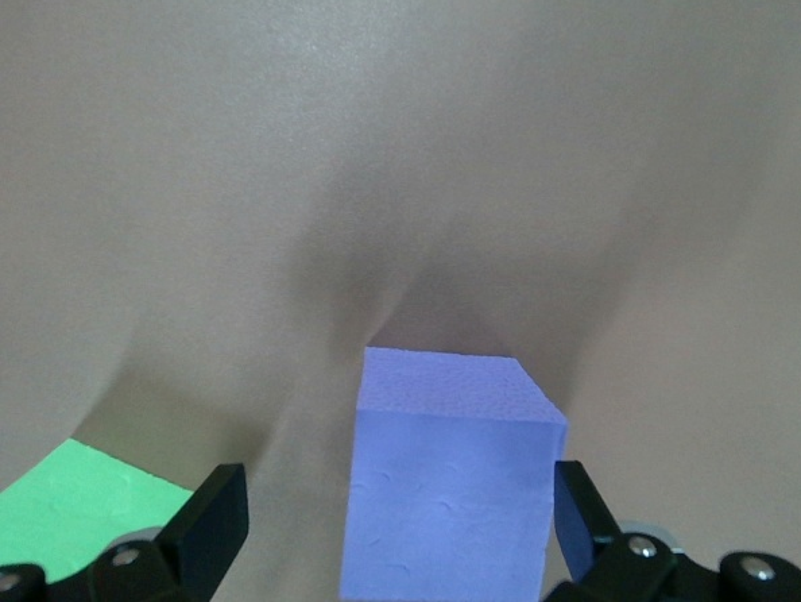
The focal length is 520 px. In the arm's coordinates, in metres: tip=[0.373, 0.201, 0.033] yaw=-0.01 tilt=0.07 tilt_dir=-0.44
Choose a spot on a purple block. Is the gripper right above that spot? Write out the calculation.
Purple block: pixel (451, 474)
Going straight down, the gripper lands at: (400, 470)
Error right in the picture: about 0.014 m
Error up in the picture: about 0.010 m
Picture right, in the arm's axes = (cos(yaw), sin(yaw)) = (cos(-0.01), sin(-0.01)) = (1.000, -0.010)
Picture up, in the arm's axes = (-sin(yaw), cos(yaw)) = (0.010, 1.000)
Move = error right * picture right + error up * picture up = 0.014 * (1.000, -0.010) + 0.010 * (0.010, 1.000) = (0.014, 0.010) m
New position = tip + move = (0.373, 0.201) + (0.014, 0.010) = (0.387, 0.211) m
Length of the move = sqrt(0.014^2 + 0.010^2) = 0.017 m
Lined up (within 0.02 m)? 0.017 < 0.02, so yes
